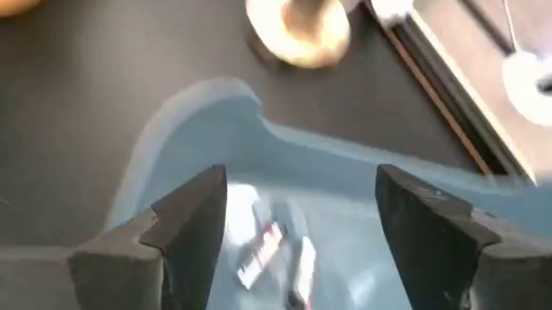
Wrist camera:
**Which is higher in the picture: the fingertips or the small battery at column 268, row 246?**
the fingertips

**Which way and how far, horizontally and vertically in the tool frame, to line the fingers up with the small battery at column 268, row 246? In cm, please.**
left 0.7 cm; down 12.9 cm

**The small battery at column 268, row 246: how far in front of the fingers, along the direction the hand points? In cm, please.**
roughly 11.9 cm

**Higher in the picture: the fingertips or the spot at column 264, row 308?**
the fingertips

